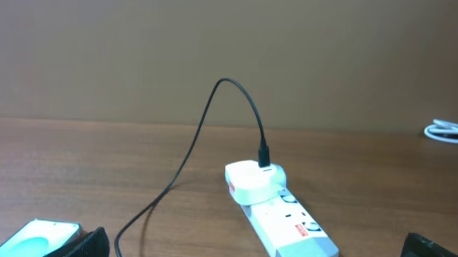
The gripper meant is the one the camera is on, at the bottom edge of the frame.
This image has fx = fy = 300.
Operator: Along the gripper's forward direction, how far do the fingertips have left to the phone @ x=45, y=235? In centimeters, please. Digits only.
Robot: 18.9
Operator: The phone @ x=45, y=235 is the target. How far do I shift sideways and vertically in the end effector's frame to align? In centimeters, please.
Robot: left 23.9 / down 17.2
